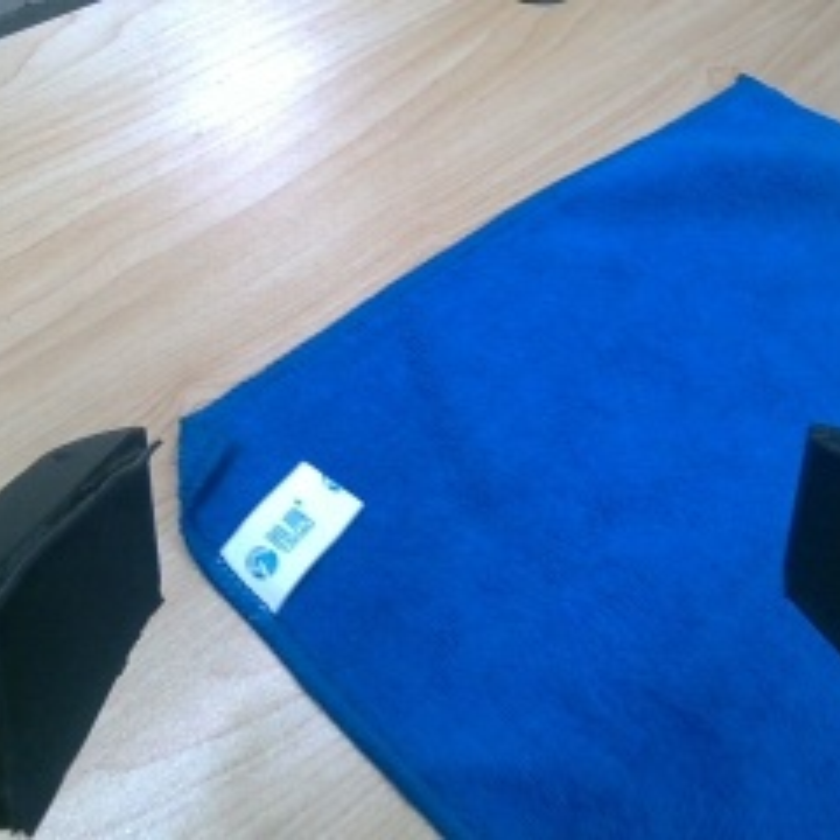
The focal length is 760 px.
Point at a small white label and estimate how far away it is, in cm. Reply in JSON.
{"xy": [292, 526], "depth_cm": 19.2}
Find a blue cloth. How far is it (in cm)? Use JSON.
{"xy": [747, 288], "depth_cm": 25.3}
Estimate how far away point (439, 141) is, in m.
0.276
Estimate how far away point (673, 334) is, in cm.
23.9
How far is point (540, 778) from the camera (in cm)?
16.8
